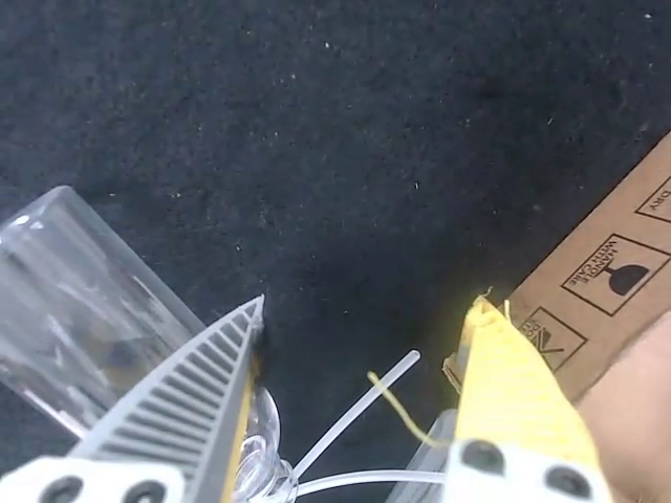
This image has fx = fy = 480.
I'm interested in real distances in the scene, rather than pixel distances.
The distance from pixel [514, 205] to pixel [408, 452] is 95 mm.
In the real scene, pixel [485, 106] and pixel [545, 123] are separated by 20 mm, point to point.
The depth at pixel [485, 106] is 143 mm.
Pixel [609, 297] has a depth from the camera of 127 mm.
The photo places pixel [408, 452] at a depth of 173 mm.
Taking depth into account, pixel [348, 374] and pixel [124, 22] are 124 mm apart.
